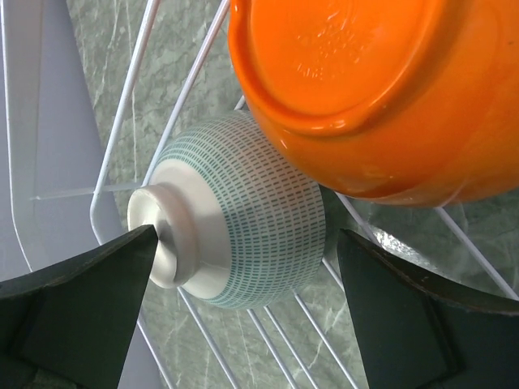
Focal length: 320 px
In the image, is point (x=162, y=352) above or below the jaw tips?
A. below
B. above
A
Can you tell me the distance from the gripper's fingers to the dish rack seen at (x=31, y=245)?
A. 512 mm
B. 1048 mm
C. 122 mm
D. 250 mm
C
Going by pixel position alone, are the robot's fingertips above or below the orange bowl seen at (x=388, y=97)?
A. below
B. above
A
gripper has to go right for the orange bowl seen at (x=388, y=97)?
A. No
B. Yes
B
